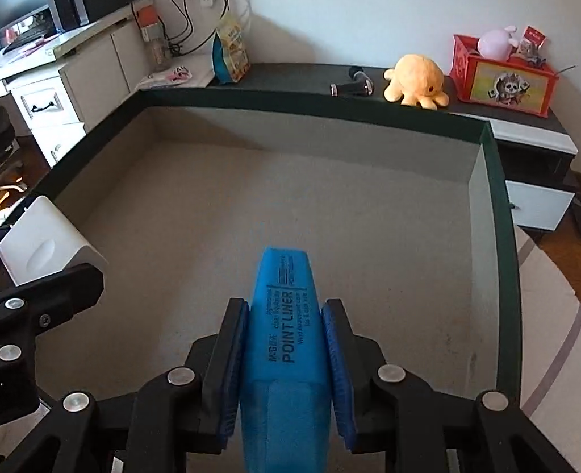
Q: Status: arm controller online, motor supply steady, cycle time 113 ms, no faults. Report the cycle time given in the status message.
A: 113 ms
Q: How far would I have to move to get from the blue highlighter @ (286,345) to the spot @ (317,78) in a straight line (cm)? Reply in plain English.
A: Straight line: 112.0 centimetres.
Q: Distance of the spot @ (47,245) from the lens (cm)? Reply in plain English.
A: Depth: 12.4 centimetres.
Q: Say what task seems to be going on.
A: Holding a blue pen-like item over an open box
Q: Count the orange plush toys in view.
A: One
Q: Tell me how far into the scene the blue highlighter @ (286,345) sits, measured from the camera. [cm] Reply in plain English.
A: I'd estimate 9.7 centimetres.
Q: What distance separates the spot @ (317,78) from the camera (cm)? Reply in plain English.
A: It's 106.8 centimetres away.
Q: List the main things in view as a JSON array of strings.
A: ["blue object with printed lettering", "black gripper", "large open box with a dark rim", "orange plush toy", "red box with a skull picture", "pink object", "white drawers", "white cylindrical object"]
